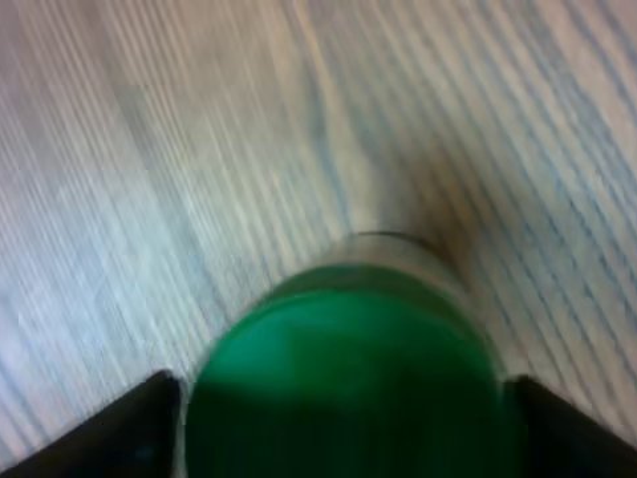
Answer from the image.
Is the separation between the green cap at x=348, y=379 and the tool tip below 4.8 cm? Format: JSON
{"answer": true}
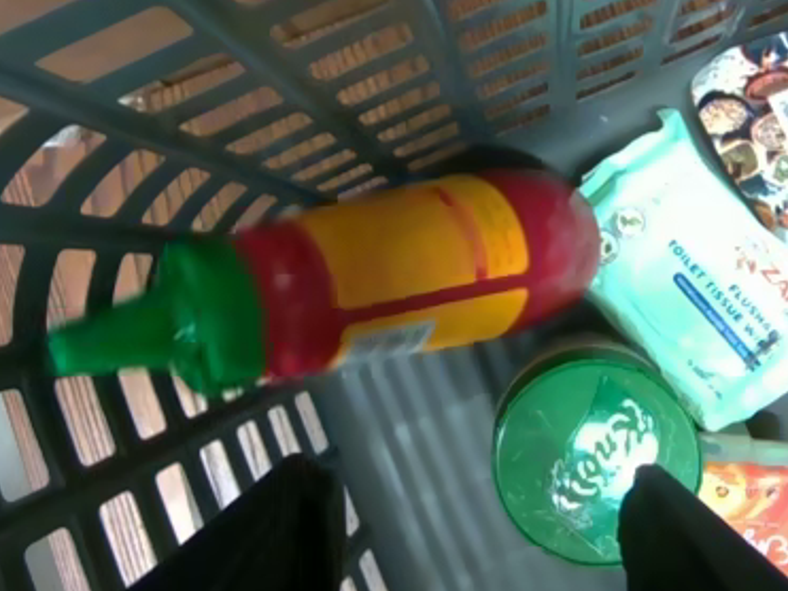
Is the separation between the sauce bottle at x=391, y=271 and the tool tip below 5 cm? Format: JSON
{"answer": false}
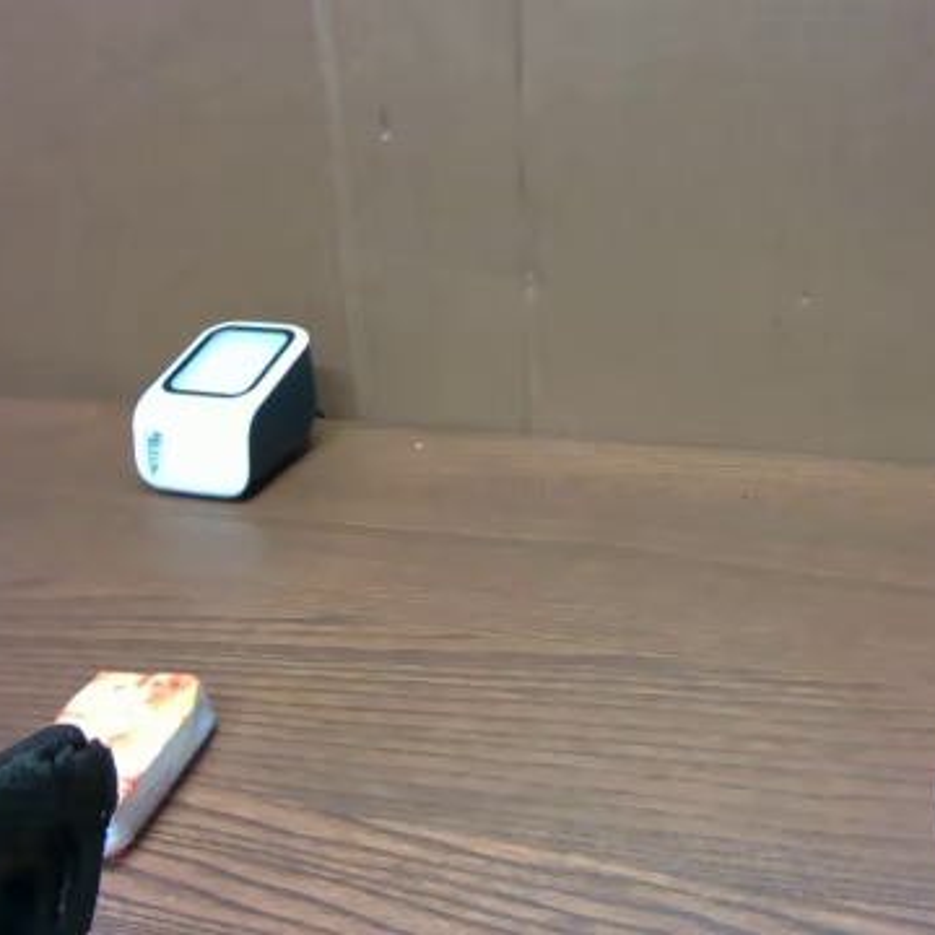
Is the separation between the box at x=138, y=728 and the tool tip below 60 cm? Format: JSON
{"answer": true}
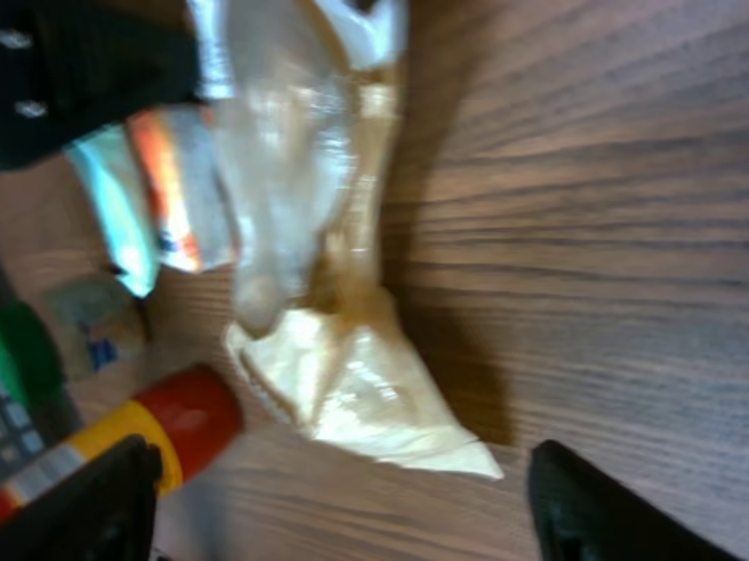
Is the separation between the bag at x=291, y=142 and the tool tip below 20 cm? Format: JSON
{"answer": true}
